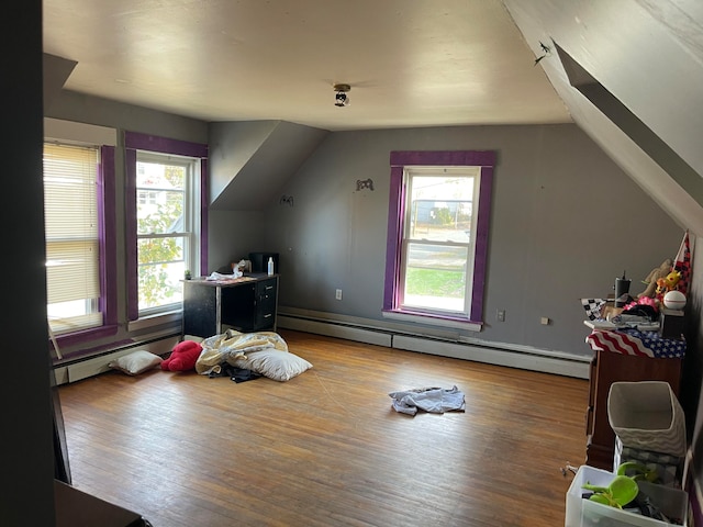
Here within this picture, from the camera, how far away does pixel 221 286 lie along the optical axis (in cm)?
479

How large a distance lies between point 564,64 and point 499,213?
116 inches

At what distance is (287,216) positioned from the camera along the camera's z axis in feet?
19.6

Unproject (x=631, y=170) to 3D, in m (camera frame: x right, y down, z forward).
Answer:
(1.95, -0.65, 3.46)

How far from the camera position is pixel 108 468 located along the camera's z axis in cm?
279

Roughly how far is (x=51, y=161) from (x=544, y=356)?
14.9 ft

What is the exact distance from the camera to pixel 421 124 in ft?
16.2

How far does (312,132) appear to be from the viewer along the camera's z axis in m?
5.34

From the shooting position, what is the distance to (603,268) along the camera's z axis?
4477 mm

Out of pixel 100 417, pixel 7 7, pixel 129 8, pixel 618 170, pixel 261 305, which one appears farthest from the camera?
pixel 261 305

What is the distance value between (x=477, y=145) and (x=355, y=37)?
286cm

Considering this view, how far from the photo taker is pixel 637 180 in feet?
12.3

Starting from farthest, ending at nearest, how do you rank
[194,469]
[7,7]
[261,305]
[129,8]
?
[261,305], [194,469], [129,8], [7,7]

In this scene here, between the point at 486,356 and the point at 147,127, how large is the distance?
12.7 ft

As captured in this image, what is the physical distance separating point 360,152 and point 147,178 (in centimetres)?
221

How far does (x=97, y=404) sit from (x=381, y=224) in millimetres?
3188

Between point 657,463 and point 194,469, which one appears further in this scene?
point 194,469

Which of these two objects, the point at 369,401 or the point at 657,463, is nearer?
the point at 657,463

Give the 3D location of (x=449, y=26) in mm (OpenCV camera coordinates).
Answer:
(413, -995, 2084)

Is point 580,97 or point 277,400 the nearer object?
point 580,97

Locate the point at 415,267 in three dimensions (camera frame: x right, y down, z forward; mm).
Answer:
(697, 42, 5383)

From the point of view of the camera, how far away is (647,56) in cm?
104

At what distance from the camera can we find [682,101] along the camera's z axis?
42.9 inches
